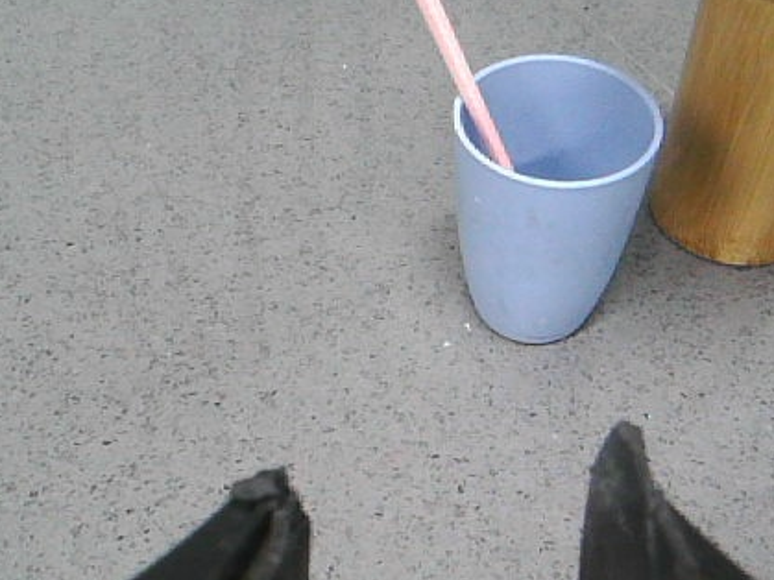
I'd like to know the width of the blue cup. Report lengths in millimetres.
Probably around 68 millimetres.
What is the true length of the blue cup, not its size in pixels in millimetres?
It measures roughly 117 millimetres.
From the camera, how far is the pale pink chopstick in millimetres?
It's roughly 345 millimetres from the lens.
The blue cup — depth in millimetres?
Roughly 326 millimetres from the viewpoint.
